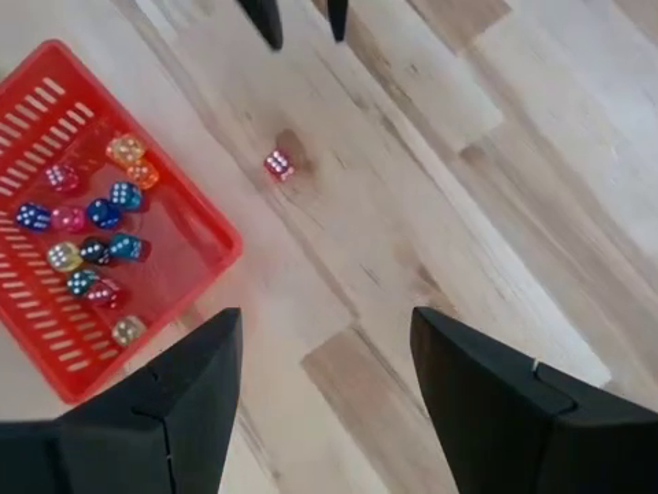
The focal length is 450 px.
To bring the dice at (33, 214) and the gripper together by moving only the gripper, which way should it go in the camera view: left or right?
1. right 2. left
2
Does a tool sliding straight from the dice at (33, 214) to the red die at (277, 163) move toward the image's right edge?
1. no 2. yes
2
Which way does the basket at (50, 118) travel if it's shoved inward, toward the photo's middle, right or left?
1. right 2. left
1
